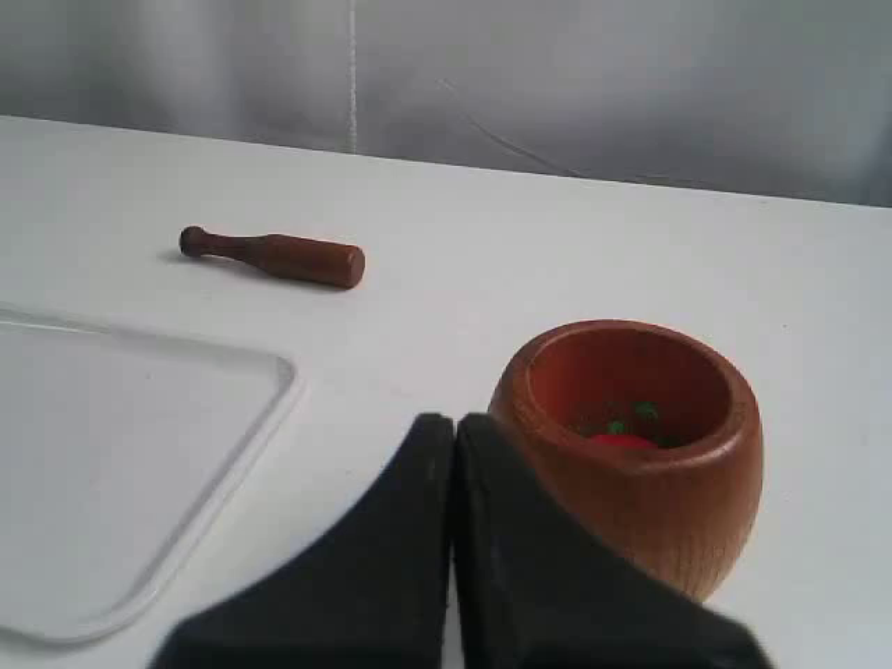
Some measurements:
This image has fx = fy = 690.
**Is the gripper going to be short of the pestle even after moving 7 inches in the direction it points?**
Yes.

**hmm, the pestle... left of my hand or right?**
Left.

